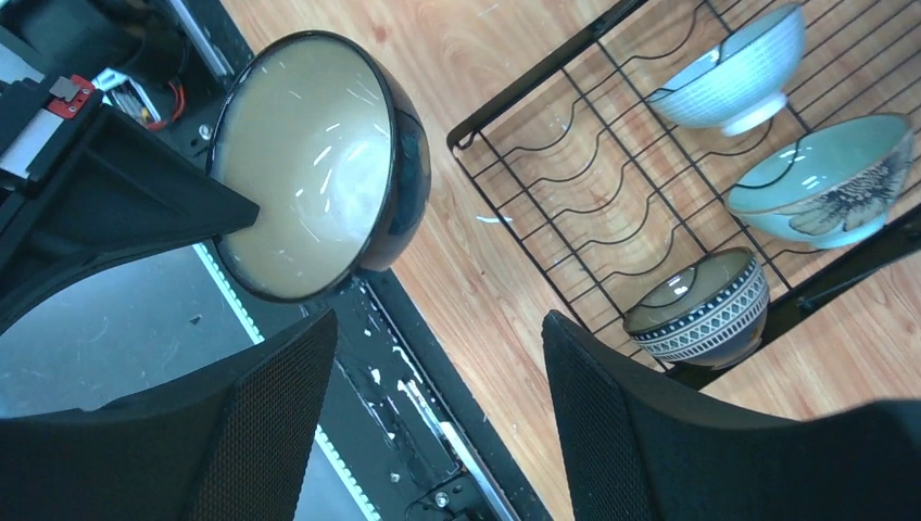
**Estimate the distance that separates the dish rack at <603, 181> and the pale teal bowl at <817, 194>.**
16.6 centimetres

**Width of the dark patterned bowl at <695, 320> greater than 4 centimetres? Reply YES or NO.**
YES

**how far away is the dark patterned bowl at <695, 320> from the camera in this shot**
32.0 centimetres

